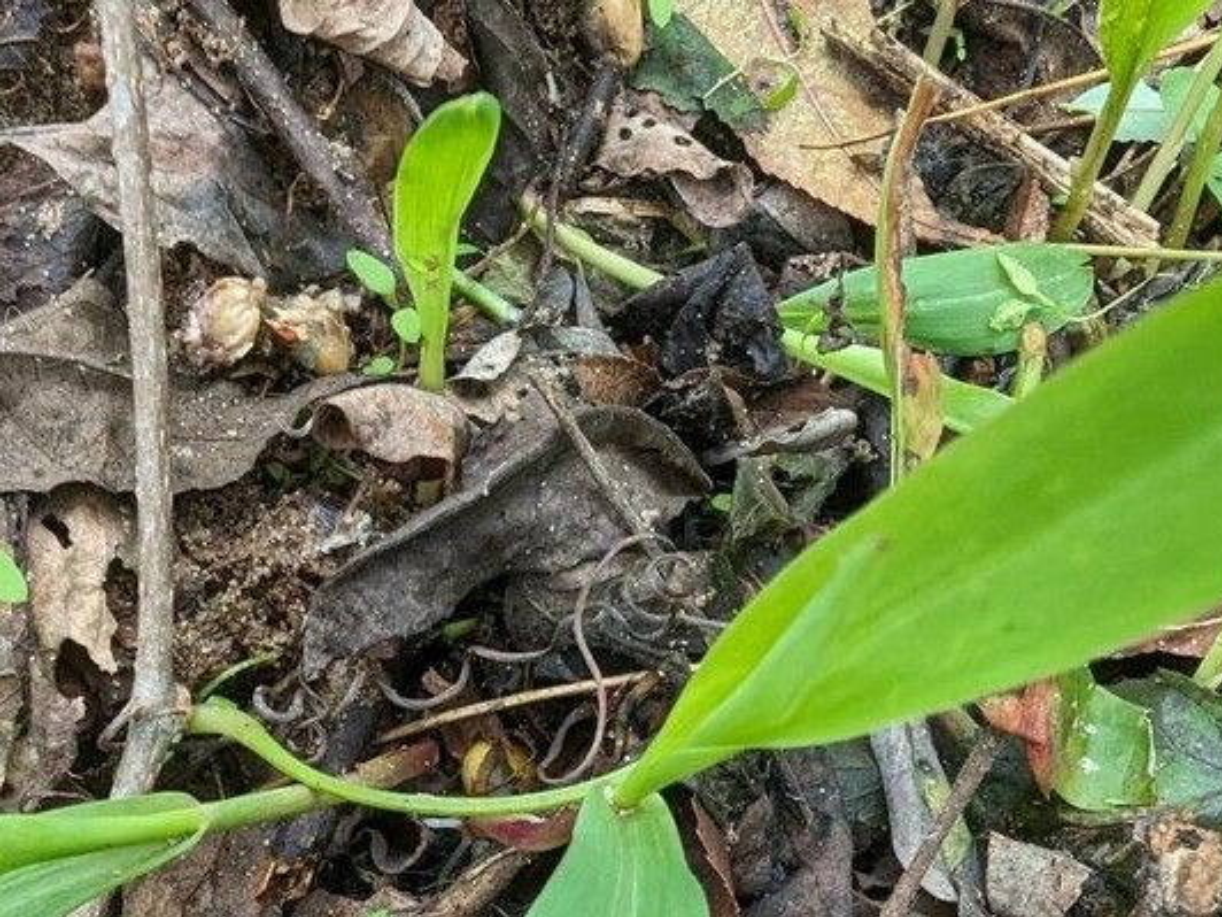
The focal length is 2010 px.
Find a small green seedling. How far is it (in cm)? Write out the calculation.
Pixel: (439, 212)
Endpoints: (421, 384), (455, 99)
Apparent size = √((455 - 421)² + (384 - 99)²) = 287 px
Physical size ≈ 4.1 cm
Depth = focal length · physical size / apparent size = 2010 · 4.1 / 287 = 28.7 cm
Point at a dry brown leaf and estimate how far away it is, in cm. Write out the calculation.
Pixel: (76, 571)
Endpoints: (76, 488), (76, 644)
Apparent size = 644 - 488 = 156 px
Physical size ≈ 2.3 cm
Depth = focal length · physical size / apparent size = 2010 · 2.3 / 156 = 29.6 cm
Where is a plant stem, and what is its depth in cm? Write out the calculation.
Pixel: (370, 796)
Endpoints: (187, 727), (619, 777)
Apparent size = √((619 - 187)² + (777 - 727)²) = 435 px
Physical size ≈ 6.0 cm
Depth = focal length · physical size / apparent size = 2010 · 6.0 / 435 = 27.7 cm
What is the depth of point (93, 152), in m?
0.317
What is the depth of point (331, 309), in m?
0.324
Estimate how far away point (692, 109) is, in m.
0.366
